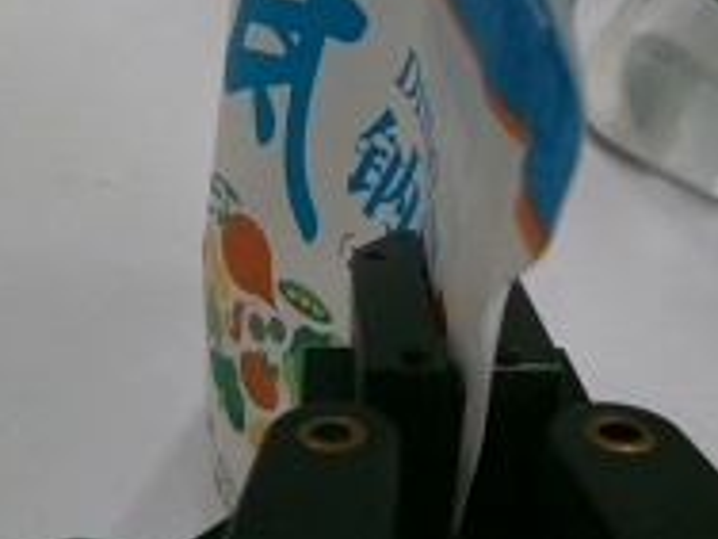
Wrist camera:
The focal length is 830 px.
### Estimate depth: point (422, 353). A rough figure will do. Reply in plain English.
Depth: 9 cm.

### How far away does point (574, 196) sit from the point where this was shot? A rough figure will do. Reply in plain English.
It's 27 cm away.

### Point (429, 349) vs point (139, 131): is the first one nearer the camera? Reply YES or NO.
YES.

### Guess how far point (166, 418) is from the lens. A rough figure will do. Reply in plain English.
Roughly 20 cm.

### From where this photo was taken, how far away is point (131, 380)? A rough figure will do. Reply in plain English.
Somewhere near 20 cm.

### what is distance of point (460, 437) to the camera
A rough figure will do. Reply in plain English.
8 cm.

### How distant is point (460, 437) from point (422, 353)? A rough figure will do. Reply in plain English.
Estimated: 1 cm.

